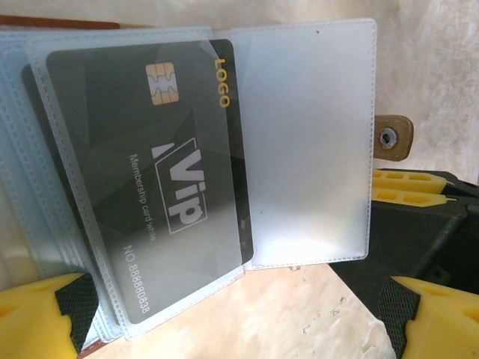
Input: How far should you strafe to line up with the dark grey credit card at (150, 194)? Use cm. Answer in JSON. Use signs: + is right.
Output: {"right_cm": -2.6}
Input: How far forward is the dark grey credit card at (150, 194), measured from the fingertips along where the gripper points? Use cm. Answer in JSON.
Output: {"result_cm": 0.8}
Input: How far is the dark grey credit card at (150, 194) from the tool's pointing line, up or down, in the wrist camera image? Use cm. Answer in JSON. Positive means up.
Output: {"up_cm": 3.0}
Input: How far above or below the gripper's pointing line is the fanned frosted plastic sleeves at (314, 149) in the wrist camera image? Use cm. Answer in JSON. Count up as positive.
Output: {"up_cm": 3.3}
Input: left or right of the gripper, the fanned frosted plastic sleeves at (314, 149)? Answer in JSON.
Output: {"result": "right"}
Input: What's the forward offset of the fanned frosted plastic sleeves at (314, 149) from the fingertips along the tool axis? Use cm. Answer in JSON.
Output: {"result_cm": 3.8}
